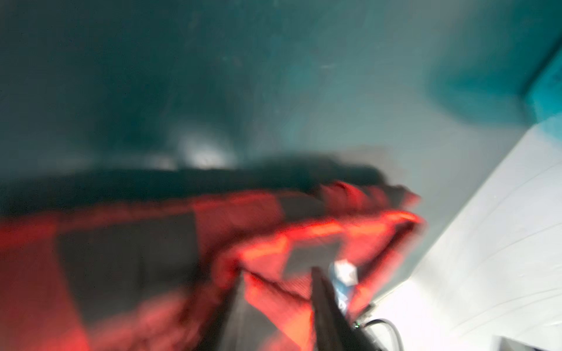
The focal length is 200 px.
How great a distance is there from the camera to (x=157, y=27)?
62 mm

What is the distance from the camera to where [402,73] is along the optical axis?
0.13 m

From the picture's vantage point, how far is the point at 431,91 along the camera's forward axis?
15.5cm

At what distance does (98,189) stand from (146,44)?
2.12 inches

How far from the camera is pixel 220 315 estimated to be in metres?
0.07

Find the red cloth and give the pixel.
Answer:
[121,258]

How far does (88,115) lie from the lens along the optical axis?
6.4cm

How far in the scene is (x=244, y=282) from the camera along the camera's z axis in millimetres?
86

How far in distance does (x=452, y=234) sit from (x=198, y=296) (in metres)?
0.67

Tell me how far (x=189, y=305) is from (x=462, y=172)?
16.81 inches

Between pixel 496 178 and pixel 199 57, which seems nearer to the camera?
pixel 199 57

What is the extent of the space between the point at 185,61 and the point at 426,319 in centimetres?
82.5

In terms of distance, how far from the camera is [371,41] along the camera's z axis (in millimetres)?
104

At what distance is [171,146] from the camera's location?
0.08 meters

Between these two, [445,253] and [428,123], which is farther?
[445,253]

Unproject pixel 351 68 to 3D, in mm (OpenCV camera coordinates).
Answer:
(39, -52, 106)

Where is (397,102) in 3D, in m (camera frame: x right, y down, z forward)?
(0.085, -0.046, 0.140)

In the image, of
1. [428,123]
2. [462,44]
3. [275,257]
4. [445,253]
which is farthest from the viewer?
[445,253]
